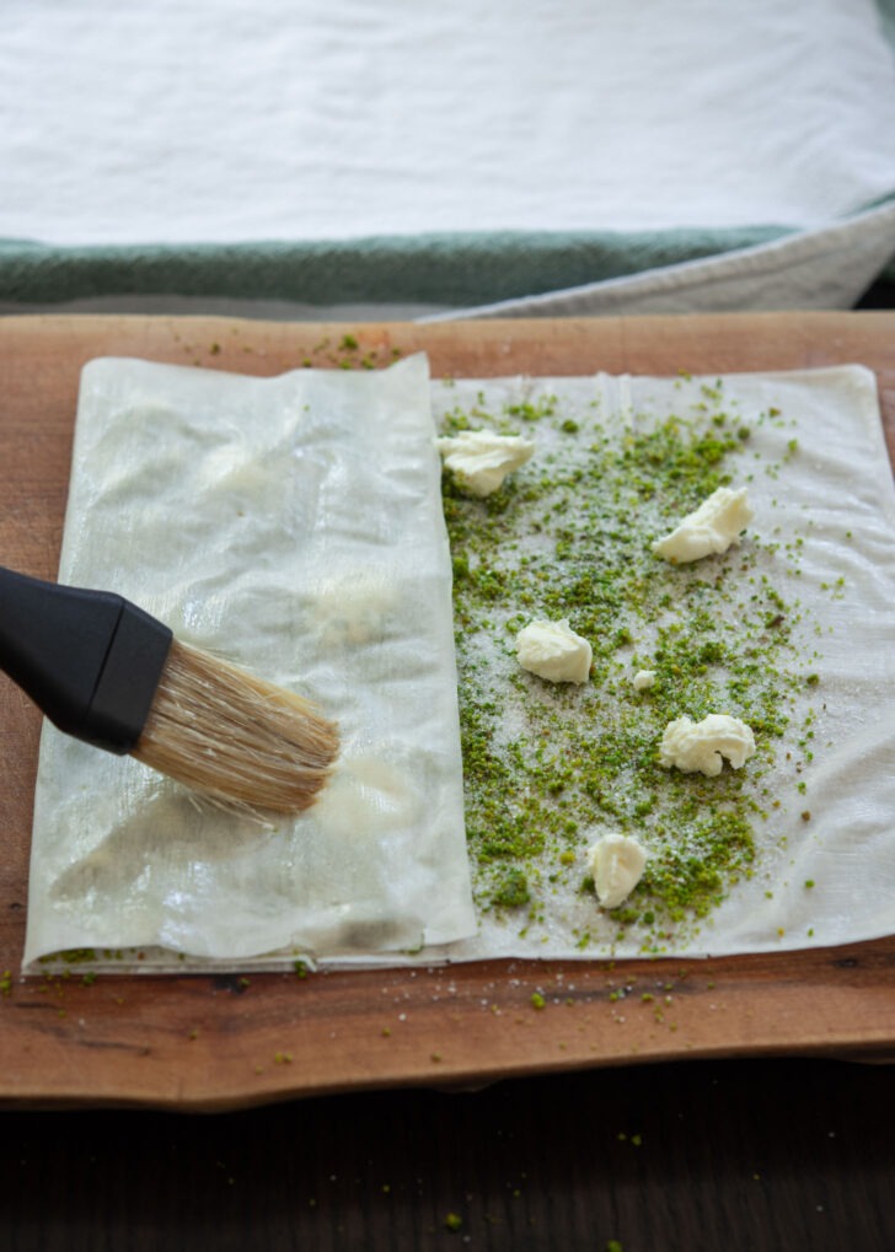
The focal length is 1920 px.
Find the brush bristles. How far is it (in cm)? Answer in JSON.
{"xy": [235, 736], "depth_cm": 51.7}
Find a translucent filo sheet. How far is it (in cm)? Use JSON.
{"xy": [284, 606], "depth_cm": 56.3}
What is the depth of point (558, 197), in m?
0.74
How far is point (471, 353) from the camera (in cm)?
63.7
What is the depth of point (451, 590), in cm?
57.2
